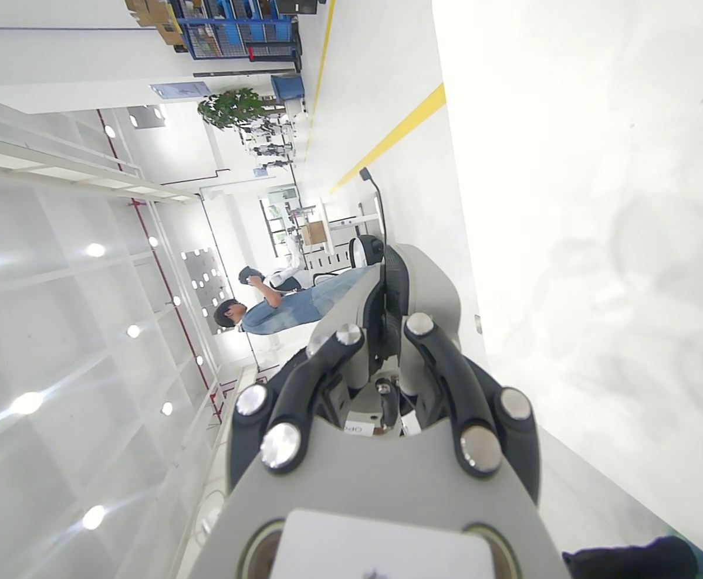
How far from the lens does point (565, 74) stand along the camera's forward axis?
170mm

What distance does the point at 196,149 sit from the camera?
19.823 ft

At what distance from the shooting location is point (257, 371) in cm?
694.4

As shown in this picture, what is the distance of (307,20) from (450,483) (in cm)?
471.3

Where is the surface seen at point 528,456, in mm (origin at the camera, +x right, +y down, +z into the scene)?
(42, 39, 61)

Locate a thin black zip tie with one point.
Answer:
(384, 224)

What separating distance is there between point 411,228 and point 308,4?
275.1 cm

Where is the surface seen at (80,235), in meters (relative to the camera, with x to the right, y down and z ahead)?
(-4.257, -0.912, 4.690)

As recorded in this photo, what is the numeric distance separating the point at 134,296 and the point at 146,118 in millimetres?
3680

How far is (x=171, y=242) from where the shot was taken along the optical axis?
658.0 cm

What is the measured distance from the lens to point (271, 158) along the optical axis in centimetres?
611.5

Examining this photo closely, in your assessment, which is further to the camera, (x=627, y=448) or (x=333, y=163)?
(x=333, y=163)

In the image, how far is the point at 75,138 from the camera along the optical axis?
4663 mm

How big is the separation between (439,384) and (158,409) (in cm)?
644.6

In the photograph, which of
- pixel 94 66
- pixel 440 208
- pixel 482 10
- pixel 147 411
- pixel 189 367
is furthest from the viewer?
pixel 189 367

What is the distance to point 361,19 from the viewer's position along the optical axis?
178.6 cm

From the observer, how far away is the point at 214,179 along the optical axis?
20.730ft

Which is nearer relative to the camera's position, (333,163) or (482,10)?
(482,10)
